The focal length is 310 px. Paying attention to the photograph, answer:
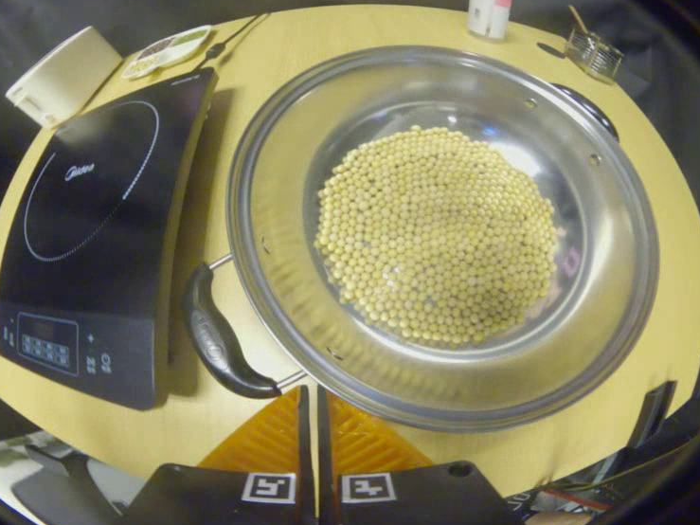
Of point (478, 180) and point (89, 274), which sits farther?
point (478, 180)

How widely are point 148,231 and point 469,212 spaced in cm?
23.0

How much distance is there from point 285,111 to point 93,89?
51.0 centimetres

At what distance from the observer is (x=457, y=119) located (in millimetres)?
232

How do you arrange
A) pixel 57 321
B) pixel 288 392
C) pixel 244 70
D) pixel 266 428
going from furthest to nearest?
1. pixel 244 70
2. pixel 57 321
3. pixel 288 392
4. pixel 266 428

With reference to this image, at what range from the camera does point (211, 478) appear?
5.6 centimetres

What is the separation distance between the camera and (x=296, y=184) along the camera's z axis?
202 millimetres

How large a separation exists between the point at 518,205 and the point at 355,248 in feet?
0.452

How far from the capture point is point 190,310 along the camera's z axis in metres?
0.192

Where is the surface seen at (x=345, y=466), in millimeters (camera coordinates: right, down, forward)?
(1, 74, 77)

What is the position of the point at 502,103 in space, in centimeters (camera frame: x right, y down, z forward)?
(13.9, -15.5, 20.8)

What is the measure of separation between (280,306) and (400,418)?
0.085 m

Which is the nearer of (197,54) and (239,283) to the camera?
(239,283)

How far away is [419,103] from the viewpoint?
0.231 meters

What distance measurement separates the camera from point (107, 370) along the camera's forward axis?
143mm

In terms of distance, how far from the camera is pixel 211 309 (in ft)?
0.647

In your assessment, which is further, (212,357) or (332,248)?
(332,248)

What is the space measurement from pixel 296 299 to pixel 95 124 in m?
0.319

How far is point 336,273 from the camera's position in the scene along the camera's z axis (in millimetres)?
202

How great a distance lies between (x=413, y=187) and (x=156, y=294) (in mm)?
199

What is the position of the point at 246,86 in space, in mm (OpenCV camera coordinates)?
(-111, -231, 281)

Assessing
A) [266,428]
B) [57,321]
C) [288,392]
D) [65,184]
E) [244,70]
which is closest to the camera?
[266,428]

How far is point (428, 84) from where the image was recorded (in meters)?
0.216
